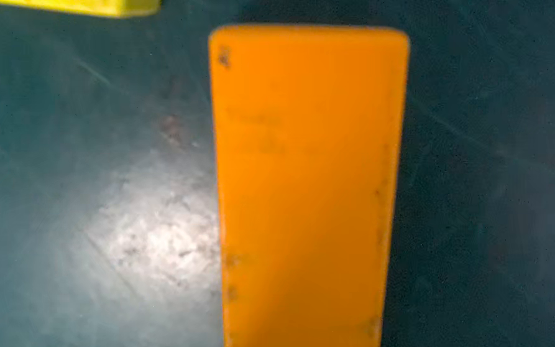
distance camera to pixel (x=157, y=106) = 0.080 metres.
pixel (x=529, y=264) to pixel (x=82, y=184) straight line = 0.091 metres.
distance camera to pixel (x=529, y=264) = 0.081 metres.
